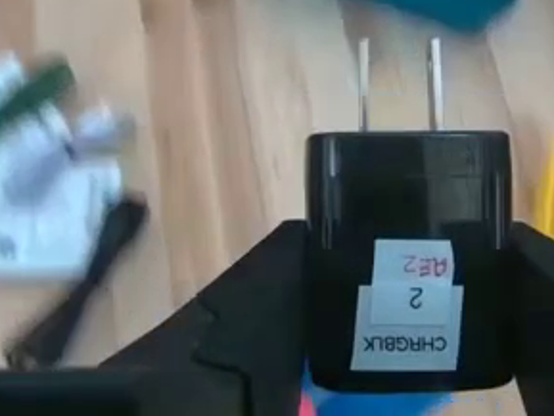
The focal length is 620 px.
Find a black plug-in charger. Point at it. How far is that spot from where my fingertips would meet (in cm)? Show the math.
Where the fingertips would meet: at (406, 244), depth ≈ 10.9 cm
Black plug-in charger: at (409, 298), depth ≈ 9.1 cm
Forward = object depth - fingertip depth = 9.1 - 10.9 = -1.8 cm
Right of the fingertips ≈ -0.1 cm
Down from the fingertips ≈ 0.5 cm
Total distance = √(forward² + right² + down²) = √((-1.8)² + (-0.1)² + 0.5²) = 1.9 cm
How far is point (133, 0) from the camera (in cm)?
54.5
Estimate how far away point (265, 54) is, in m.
0.54
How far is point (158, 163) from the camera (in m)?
0.50
